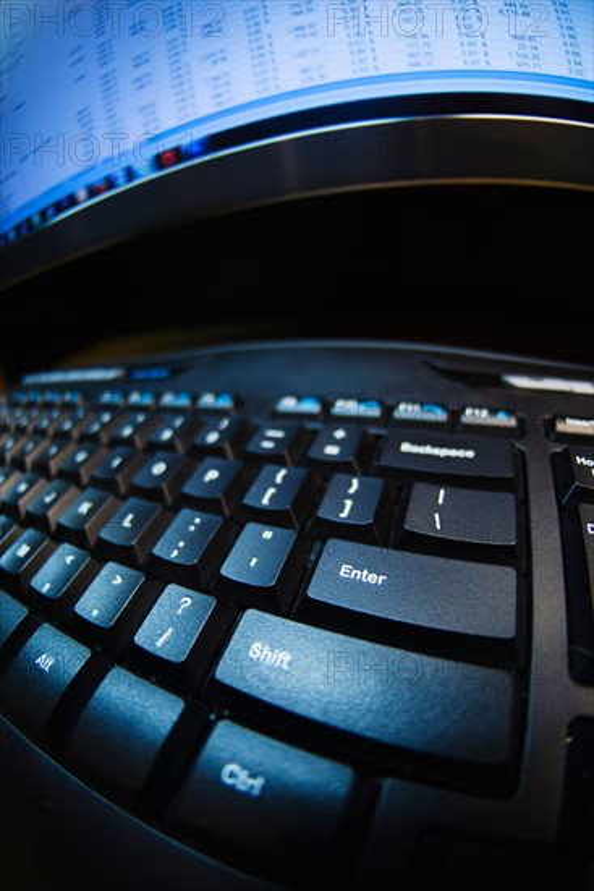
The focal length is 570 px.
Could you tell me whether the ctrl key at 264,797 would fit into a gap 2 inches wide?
Yes.

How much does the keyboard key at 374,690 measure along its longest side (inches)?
1.8 inches, roughly.

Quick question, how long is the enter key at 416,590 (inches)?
Around 1.4 inches, longest side.

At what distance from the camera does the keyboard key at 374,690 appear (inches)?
About 3.4 inches.

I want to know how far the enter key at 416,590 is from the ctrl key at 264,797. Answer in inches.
~1.5 inches

